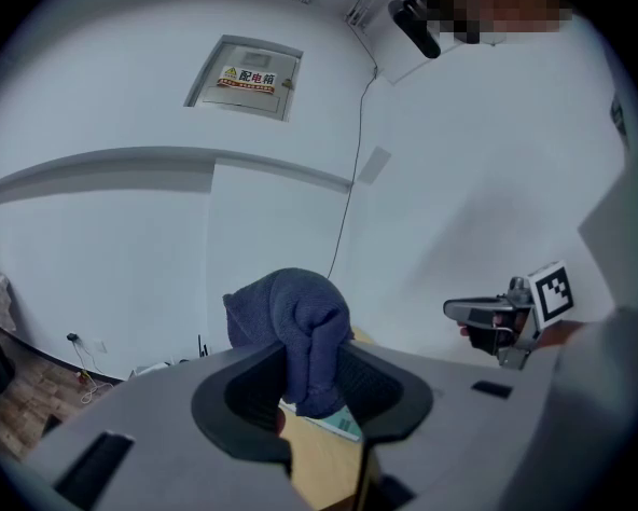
The distance from the camera to the navy cloth @ x=293, y=309 is 8.9 cm.
The distance from the camera to the spot at pixel x=281, y=176 is 70.1 cm.
The distance from the camera to the spot at pixel x=306, y=136 is 66.4 cm.
